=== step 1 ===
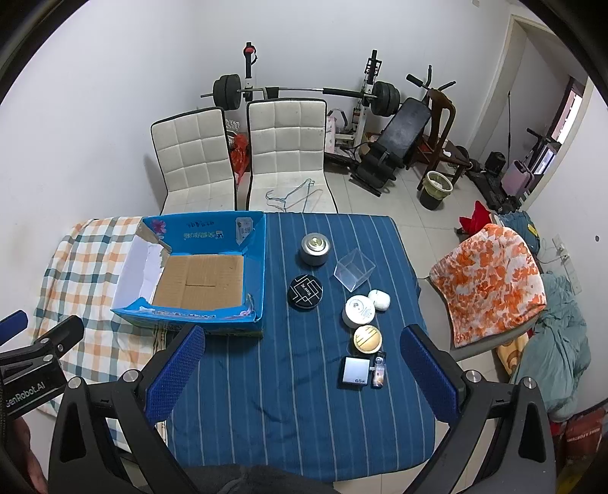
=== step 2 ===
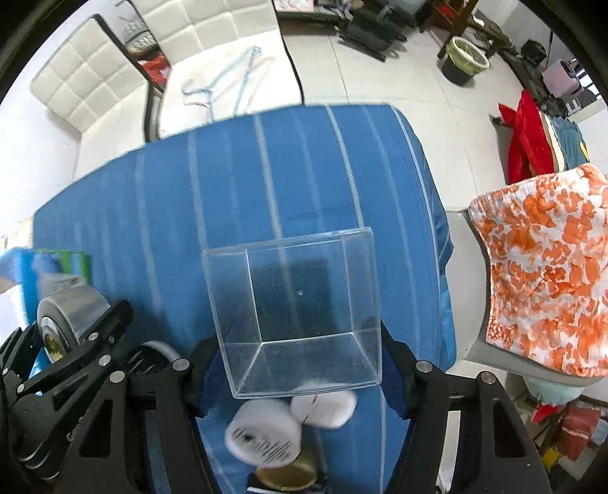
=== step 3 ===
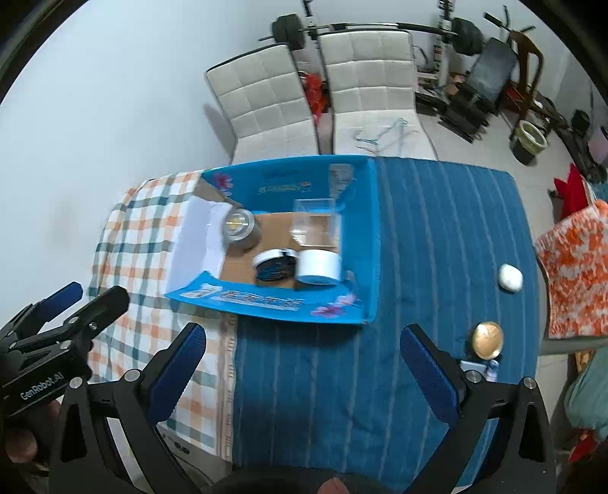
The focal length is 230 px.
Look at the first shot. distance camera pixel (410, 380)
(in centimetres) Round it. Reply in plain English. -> Roughly 41 cm from the viewpoint.
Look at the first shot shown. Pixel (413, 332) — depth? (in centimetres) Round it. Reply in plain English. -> Estimated at 10 cm.
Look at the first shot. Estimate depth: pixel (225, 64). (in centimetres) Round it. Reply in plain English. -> Approximately 139 cm.
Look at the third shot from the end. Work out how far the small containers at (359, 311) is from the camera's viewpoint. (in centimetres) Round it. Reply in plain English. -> The camera is 47 cm from the small containers at (359, 311).
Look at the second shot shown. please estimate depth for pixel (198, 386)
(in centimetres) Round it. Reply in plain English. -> 7 cm.
